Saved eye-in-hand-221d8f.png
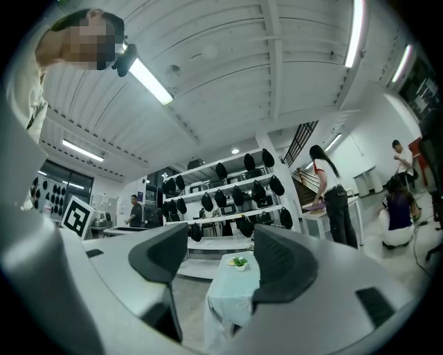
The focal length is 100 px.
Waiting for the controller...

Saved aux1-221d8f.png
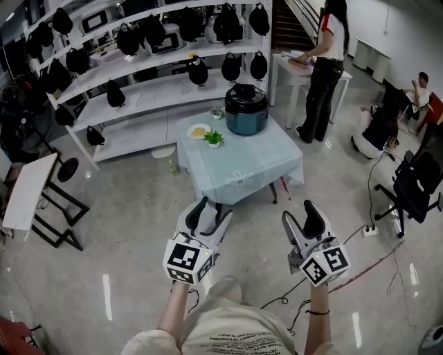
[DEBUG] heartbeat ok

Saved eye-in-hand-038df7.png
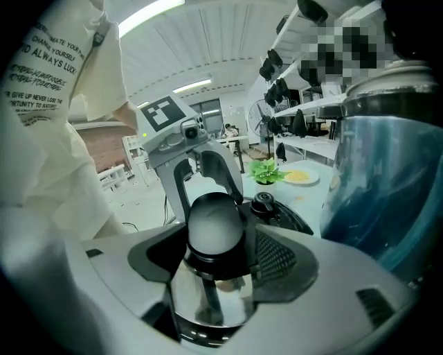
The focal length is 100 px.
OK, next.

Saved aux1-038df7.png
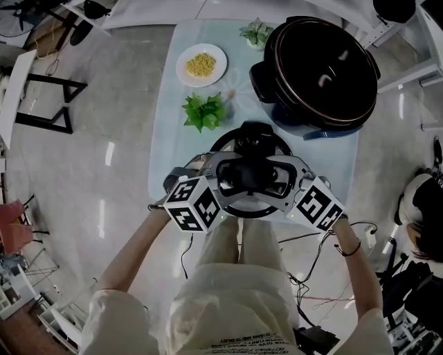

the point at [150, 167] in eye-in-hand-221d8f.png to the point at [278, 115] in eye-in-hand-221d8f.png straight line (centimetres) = 402
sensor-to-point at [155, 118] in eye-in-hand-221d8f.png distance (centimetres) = 172
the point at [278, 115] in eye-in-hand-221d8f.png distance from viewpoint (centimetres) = 209
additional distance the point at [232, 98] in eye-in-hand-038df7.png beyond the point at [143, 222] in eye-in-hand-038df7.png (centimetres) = 256
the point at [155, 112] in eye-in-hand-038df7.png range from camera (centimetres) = 13
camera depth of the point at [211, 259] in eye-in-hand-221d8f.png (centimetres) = 177
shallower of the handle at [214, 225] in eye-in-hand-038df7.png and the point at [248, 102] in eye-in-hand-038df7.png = handle at [214, 225] in eye-in-hand-038df7.png
